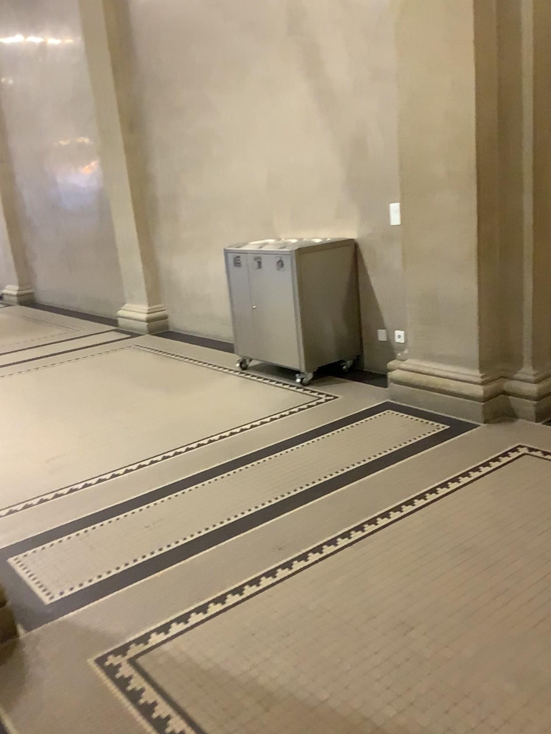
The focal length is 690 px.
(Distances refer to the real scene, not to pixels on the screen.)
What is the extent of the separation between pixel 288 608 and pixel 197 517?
2.83 ft

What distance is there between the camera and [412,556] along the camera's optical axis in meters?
2.72

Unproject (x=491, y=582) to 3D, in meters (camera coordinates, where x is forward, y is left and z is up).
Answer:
(2.49, -0.77, -0.77)

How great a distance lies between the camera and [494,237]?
155 inches

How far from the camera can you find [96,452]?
4.15m

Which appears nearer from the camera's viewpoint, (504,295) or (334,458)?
(334,458)

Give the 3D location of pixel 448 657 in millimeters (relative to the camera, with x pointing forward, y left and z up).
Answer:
(2132, -532, -893)

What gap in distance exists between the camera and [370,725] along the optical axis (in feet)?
6.21

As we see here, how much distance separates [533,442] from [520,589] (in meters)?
1.40

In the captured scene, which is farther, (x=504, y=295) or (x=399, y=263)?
(x=399, y=263)

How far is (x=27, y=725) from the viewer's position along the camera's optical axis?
2011 mm

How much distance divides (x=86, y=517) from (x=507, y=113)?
10.0 ft

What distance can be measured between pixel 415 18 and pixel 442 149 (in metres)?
0.71

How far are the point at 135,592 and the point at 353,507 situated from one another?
3.48 feet

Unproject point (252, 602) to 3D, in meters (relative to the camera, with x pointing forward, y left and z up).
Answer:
(2.52, 0.08, -0.86)

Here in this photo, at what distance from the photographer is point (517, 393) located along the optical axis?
402 centimetres

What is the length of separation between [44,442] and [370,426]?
2.06 meters

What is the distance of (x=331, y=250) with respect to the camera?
4922 mm

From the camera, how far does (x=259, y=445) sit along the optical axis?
157 inches

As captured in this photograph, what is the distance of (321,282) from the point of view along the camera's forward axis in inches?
194
